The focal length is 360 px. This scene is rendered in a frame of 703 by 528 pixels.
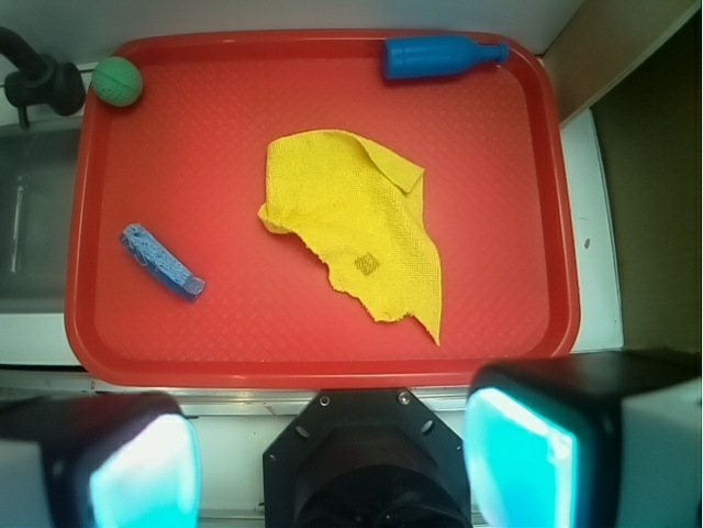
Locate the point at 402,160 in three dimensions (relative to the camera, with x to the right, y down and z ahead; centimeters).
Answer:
(5.5, -8.7, 28.9)

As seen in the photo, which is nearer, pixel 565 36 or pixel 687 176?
pixel 687 176

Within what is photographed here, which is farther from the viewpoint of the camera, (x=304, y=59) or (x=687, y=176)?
(x=304, y=59)

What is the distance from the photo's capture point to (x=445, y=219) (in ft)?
0.974

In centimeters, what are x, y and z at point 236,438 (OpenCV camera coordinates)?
(-7.6, 13.2, 27.8)

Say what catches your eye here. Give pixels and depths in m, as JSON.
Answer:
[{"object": "dark faucet", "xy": [40, 79], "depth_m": 0.279}, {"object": "blue sponge", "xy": [162, 262], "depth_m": 0.264}, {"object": "smooth blue bottle toy", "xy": [439, 56], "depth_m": 0.294}, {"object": "crumpled yellow cloth", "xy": [356, 226], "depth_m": 0.284}, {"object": "red tray", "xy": [320, 369], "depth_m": 0.274}, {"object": "little green ball", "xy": [115, 79], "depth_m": 0.282}]

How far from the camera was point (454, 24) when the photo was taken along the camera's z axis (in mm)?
303

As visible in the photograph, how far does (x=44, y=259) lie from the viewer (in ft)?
0.973

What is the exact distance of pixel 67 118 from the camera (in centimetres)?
31.0

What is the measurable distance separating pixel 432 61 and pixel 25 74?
342 millimetres

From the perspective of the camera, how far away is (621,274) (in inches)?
11.74

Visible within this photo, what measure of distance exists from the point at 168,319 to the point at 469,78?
0.329 meters

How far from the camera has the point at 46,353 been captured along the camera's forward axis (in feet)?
0.940

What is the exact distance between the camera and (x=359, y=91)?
12.20 inches

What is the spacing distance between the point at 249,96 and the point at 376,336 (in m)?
0.229

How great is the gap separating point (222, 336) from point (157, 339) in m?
0.053

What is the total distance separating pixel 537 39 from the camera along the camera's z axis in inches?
12.24
